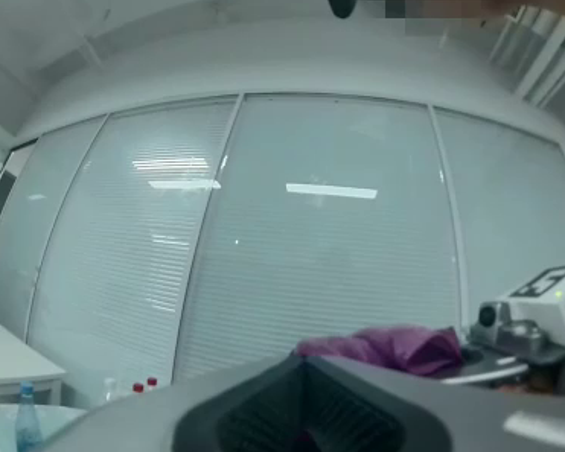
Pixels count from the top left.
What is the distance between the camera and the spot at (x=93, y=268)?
About 39.3 in.

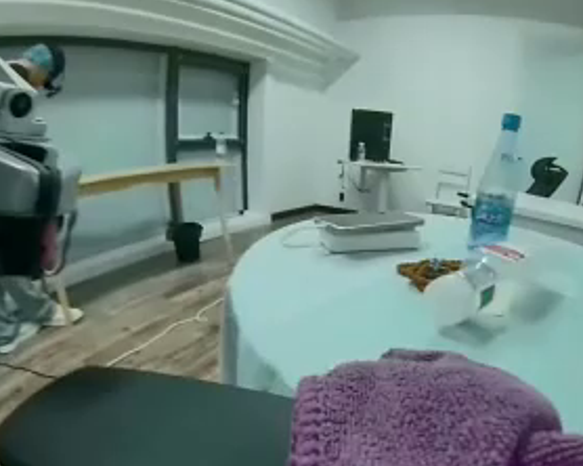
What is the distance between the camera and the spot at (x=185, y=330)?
About 69.1 in.

